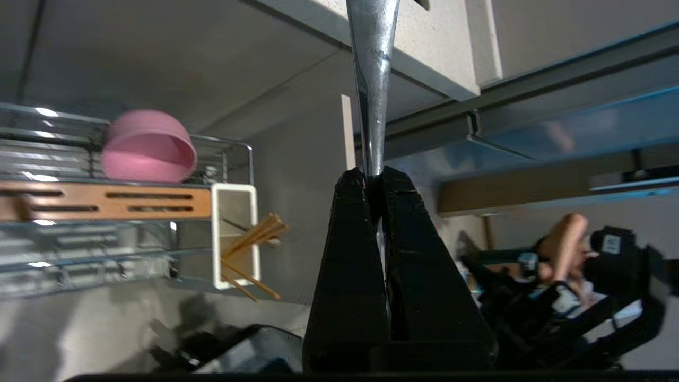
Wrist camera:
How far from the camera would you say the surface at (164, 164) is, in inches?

20.9 in

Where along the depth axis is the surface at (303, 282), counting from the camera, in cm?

54.2 cm

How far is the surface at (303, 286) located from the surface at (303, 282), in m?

0.006 m

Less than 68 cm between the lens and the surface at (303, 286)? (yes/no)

yes

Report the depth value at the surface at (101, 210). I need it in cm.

46.2 cm

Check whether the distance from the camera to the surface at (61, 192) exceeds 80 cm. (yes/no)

no

